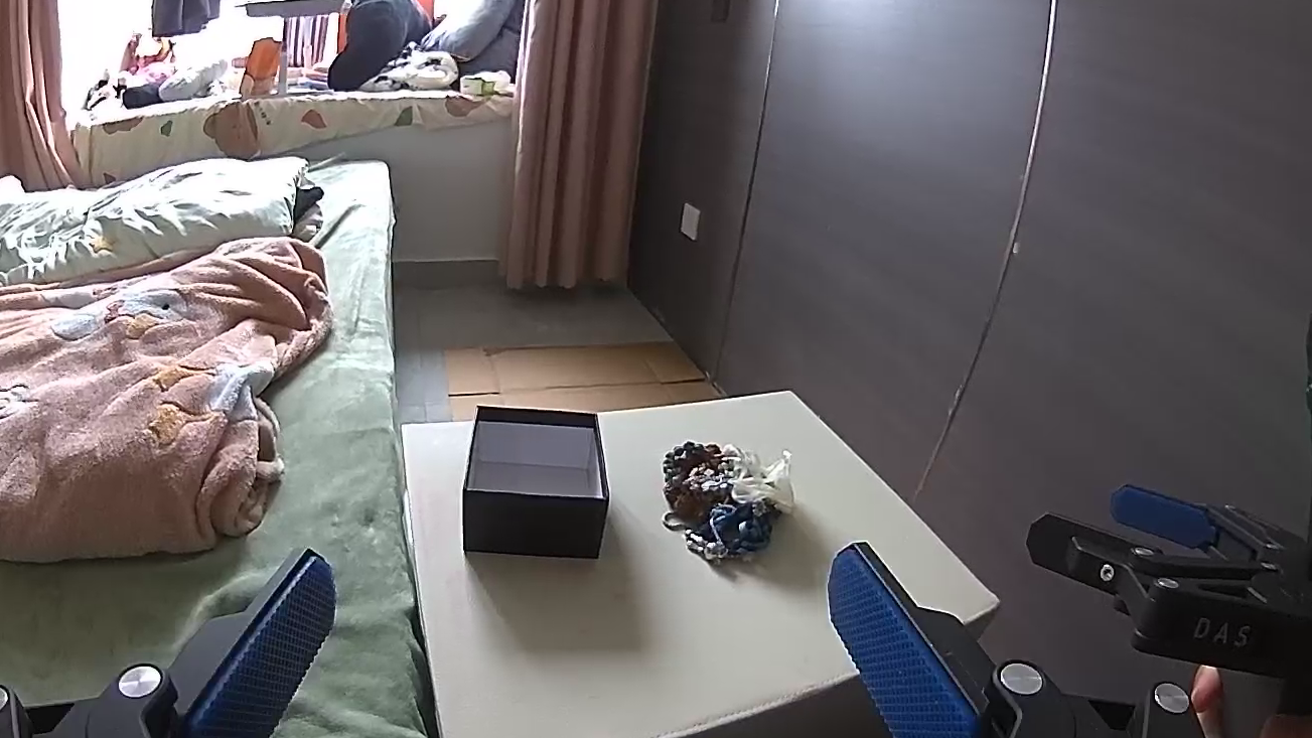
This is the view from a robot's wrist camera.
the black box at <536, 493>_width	10.6 cm
